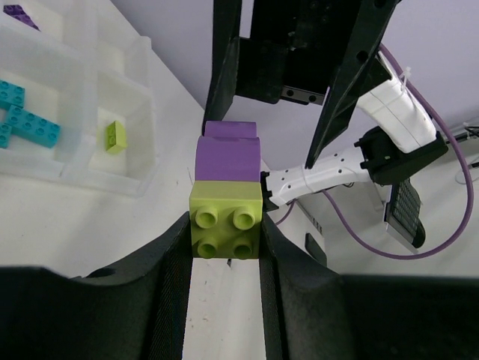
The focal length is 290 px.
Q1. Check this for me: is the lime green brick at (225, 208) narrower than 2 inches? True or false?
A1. True.

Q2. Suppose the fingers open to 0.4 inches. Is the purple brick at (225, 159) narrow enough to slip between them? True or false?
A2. False.

